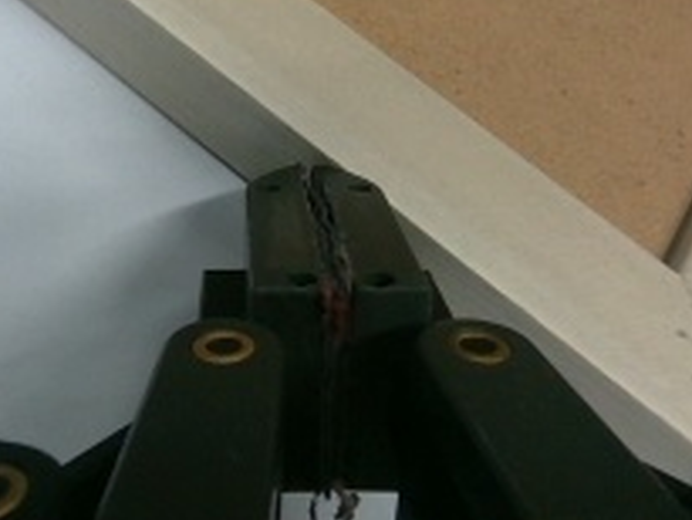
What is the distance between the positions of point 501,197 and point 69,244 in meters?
0.066

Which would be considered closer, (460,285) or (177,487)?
(177,487)

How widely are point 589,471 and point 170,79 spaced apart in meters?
0.075

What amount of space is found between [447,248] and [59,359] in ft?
0.187

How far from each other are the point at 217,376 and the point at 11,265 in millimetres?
53

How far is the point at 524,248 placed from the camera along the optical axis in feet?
0.365

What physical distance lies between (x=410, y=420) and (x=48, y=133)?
0.076 meters

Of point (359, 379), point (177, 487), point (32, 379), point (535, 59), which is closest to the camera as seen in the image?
point (177, 487)

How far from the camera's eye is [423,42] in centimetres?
14.1

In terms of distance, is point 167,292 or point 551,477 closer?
point 551,477

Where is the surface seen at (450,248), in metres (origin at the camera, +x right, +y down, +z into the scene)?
(0.014, -0.002, 0.106)

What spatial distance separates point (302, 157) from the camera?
0.103 metres

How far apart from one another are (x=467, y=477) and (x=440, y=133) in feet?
0.219

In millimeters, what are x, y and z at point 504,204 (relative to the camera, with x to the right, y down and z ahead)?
(23, -9, 115)

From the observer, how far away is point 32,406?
0.097m

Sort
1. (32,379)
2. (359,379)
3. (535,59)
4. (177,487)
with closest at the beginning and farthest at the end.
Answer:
(177,487) → (359,379) → (32,379) → (535,59)

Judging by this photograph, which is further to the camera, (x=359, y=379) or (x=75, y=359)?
(x=75, y=359)

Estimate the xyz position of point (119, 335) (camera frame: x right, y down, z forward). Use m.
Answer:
(-0.031, 0.011, 0.099)

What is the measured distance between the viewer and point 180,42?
9.9 centimetres

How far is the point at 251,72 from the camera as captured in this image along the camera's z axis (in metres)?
0.103

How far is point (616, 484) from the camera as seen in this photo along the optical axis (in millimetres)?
58

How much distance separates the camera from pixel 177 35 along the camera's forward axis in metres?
0.099

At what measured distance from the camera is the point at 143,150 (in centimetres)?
11.7
